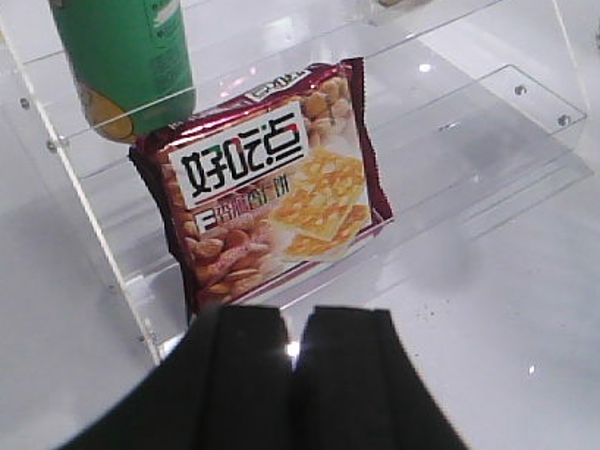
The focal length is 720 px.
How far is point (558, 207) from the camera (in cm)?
50.3
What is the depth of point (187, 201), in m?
0.385
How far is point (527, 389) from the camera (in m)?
0.409
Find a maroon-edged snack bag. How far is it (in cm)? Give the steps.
Pixel: (264, 186)
Edge pixels: (164, 225), (371, 147)
Size in the image = √((371 − 164)² + (225 − 147)²) = 221 px
Actual size ≈ 13.6 cm
Depth = focal length × actual size ÷ size in the image = 720 × 13.6 ÷ 221 = 44.3 cm
